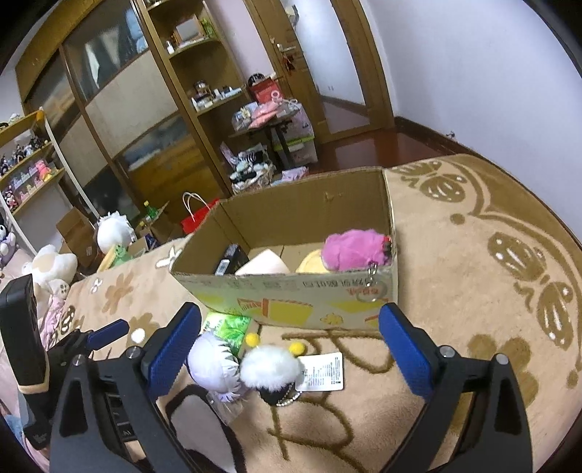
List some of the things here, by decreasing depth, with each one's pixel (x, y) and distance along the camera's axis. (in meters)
wooden door: [181, 167]; 1.339 m
green bottle: [152, 212]; 1.163 m
cardboard box: [139, 247]; 0.976 m
red gift bag: [189, 225]; 0.955 m
white plush toy: [114, 229]; 0.897 m
cardboard box: [293, 219]; 0.319 m
black small box: [234, 258]; 0.318 m
white fluffy plush toy: [272, 370]; 0.183 m
pink plush toy: [353, 249]; 0.179 m

